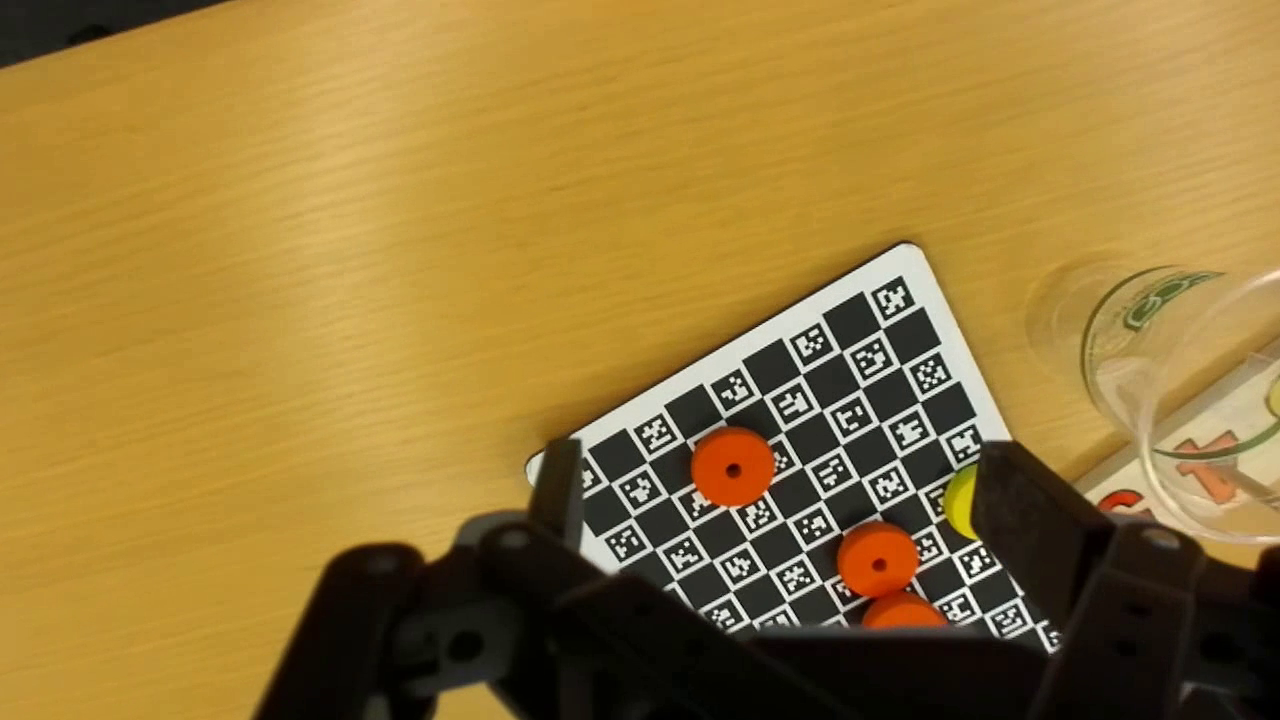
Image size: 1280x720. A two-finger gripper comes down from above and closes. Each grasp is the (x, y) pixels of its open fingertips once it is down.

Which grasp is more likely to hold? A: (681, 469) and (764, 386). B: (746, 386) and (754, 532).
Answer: B

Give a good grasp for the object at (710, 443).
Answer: [[671, 485], [794, 439]]

